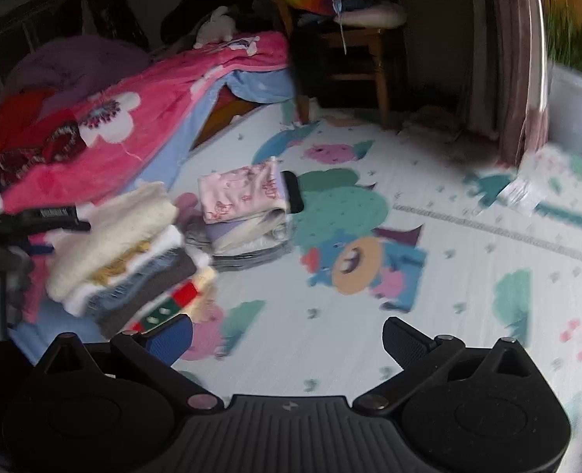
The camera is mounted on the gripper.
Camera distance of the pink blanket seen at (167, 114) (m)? roughly 0.685 m
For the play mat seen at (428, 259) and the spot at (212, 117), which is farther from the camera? the spot at (212, 117)
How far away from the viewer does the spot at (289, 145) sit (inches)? roughly 45.0 in
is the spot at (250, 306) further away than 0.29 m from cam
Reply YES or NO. YES
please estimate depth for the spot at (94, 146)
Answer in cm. roughly 52.8 cm
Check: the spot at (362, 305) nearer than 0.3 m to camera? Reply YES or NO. NO
